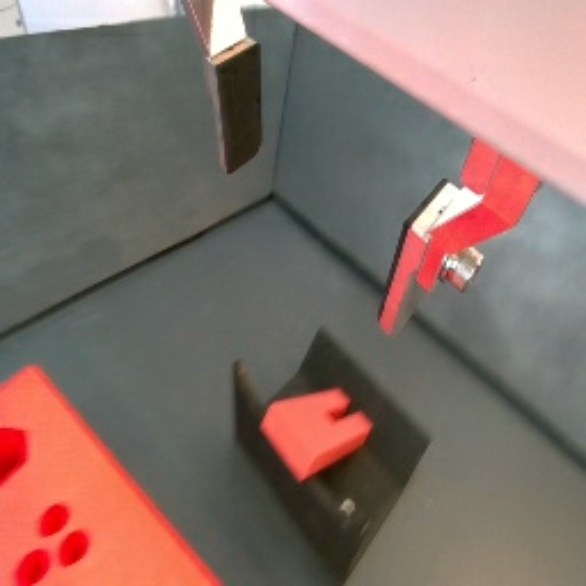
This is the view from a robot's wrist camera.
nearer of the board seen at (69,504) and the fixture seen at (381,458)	the board
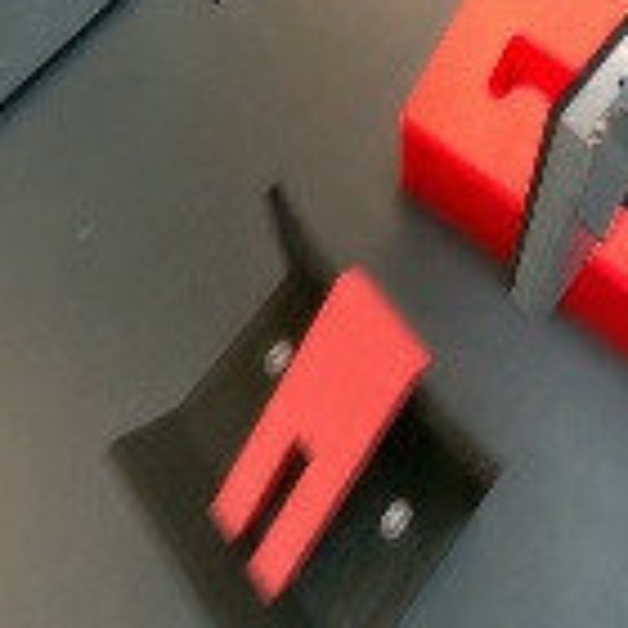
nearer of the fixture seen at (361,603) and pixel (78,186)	the fixture seen at (361,603)
